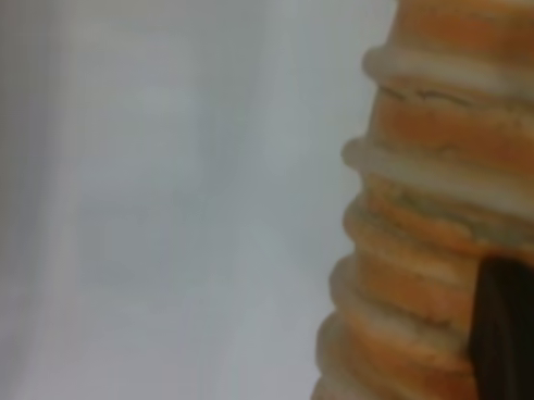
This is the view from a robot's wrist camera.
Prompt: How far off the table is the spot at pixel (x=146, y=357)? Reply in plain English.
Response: Its height is 0.0 cm.

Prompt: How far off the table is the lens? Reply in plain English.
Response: It's 18.6 cm up.

